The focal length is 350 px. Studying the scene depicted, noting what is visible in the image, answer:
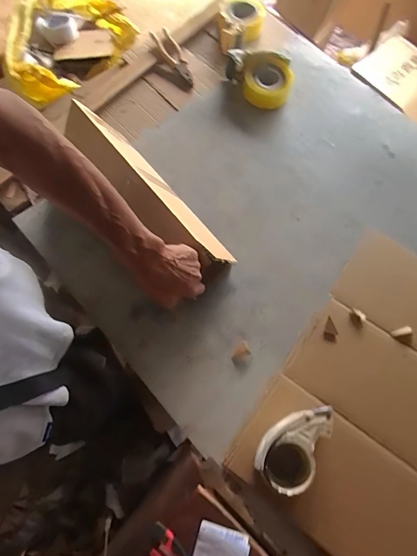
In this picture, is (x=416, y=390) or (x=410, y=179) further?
(x=410, y=179)

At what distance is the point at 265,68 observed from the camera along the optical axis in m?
0.899

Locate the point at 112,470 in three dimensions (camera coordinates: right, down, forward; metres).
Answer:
(-0.336, 0.672, 1.226)

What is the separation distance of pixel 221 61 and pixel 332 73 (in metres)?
0.309

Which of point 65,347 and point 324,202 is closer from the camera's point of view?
point 65,347

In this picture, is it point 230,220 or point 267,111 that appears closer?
point 230,220

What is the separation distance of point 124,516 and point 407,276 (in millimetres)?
1175

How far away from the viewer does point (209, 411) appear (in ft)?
2.169

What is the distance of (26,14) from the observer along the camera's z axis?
1.002 meters

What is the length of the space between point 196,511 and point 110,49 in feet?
3.723

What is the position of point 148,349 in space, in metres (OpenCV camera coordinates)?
(-0.119, 0.143, 0.700)

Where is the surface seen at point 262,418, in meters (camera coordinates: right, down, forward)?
(0.101, 0.263, 0.656)

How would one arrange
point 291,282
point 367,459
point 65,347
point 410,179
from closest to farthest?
1. point 65,347
2. point 367,459
3. point 291,282
4. point 410,179

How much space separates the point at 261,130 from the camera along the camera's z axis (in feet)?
2.986

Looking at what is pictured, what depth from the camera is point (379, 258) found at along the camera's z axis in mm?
819

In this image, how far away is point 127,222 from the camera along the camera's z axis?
1.571 ft

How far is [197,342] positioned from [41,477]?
972 mm

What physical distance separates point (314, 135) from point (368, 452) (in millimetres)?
733

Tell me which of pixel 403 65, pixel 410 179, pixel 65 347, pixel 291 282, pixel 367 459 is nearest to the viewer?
pixel 65 347

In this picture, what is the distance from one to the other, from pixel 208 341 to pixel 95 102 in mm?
713

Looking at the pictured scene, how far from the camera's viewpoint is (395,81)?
159.7cm

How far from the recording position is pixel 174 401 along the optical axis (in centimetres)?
66.5

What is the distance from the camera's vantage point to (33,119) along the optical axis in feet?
1.299
